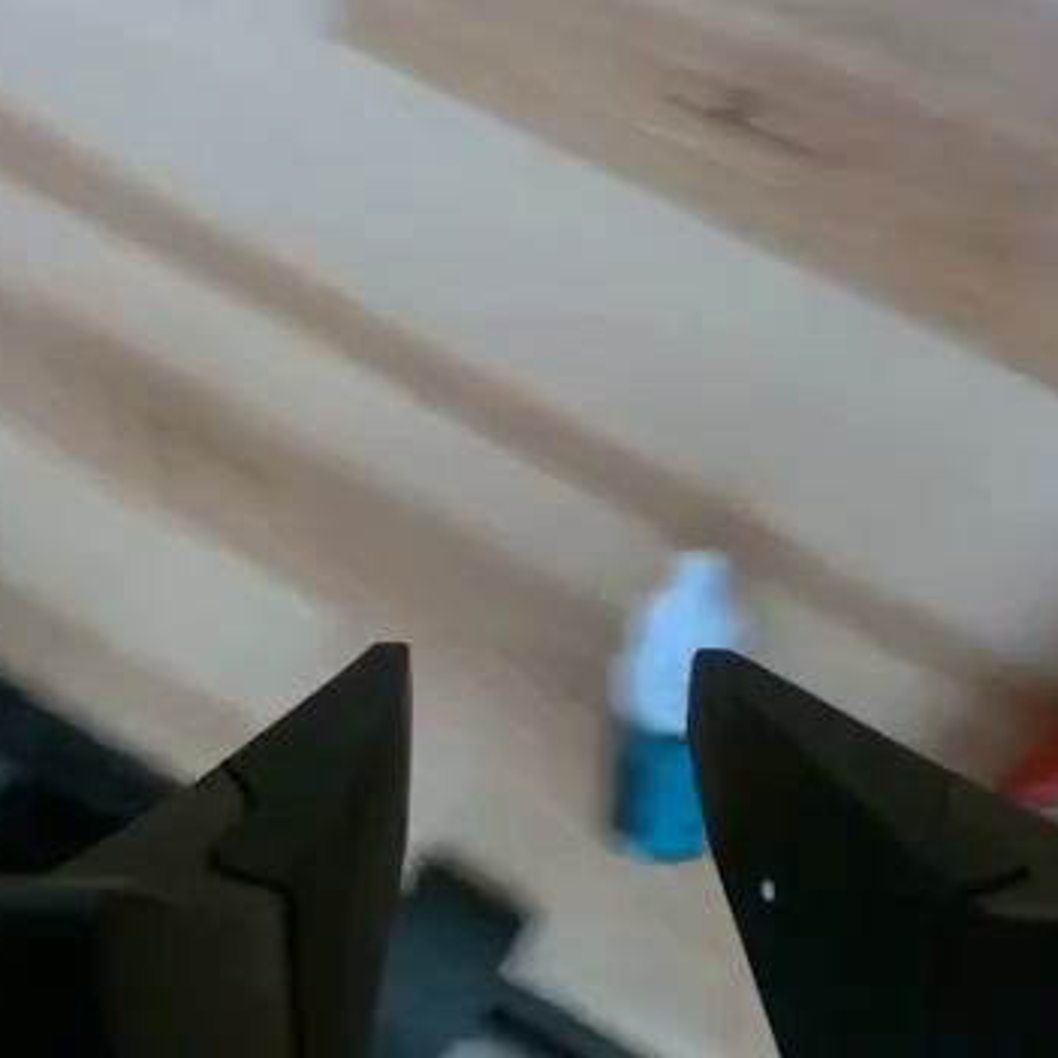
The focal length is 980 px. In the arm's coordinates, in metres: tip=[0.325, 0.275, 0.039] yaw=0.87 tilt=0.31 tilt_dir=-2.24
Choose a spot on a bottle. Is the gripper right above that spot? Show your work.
Bottle: at (685, 622)
Spot straight below the gripper: (629, 529)
Offset right in the picture: about 0.010 m
Offset up in the picture: about -0.014 m
Picture right, in the arm's axes = (cos(yaw), sin(yaw)) = (cos(0.87), sin(0.87)) = (0.645, 0.764)
Picture up, in the arm's axes = (-sin(yaw), cos(yaw)) = (-0.764, 0.645)
Move = offset right * picture right + offset up * picture up = 0.010 * (0.645, 0.764) + (-0.014) * (-0.764, 0.645) = (0.017, -0.001) m
Target = tip + move = (0.325, 0.275) + (0.017, -0.001) = (0.342, 0.274) m
Length of the move = sqrt(0.017^2 + (-0.001)^2) = 0.017 m
Lined up (within 0.02 m)? 0.017 < 0.02, so yes
